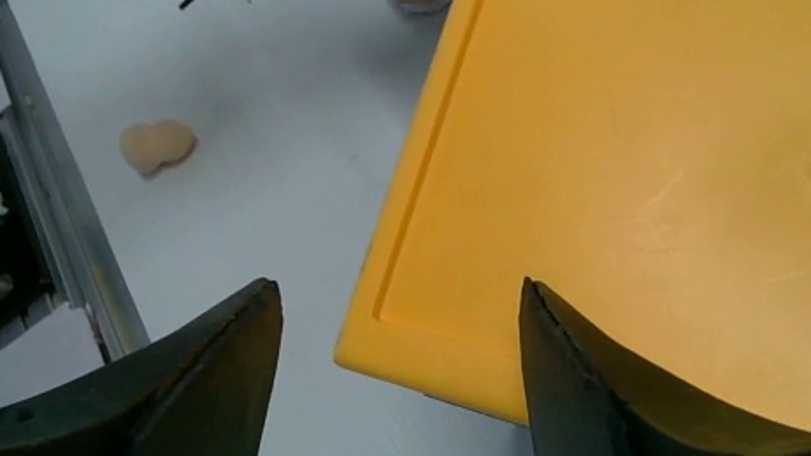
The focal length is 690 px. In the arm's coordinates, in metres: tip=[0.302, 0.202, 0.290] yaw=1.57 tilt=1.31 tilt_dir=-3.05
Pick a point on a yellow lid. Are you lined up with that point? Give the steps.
Yellow lid: at (703, 118)
Where the gripper would land, going straight down: (455, 341)
Error right in the picture ≈ 0.071 m
Error up in the picture ≈ 0.056 m
Picture right, in the arm's axes = (cos(yaw), sin(yaw)) = (cos(1.57), sin(1.57)) = (0.001, 1.000)
Picture up, in the arm's axes = (-sin(yaw), cos(yaw)) = (-1.000, 0.001)
Move = error right * picture right + error up * picture up = 0.071 * (0.001, 1.000) + 0.056 * (-1.000, 0.001) = (-0.056, 0.071) m
Goal = tip + move = (0.302, 0.202) + (-0.056, 0.071) = (0.246, 0.273) m
Distance to move = sqrt((-0.056)^2 + 0.071^2) = 0.090 m
Lined up (within 0.02 m)? 0.090 >= 0.02, so no
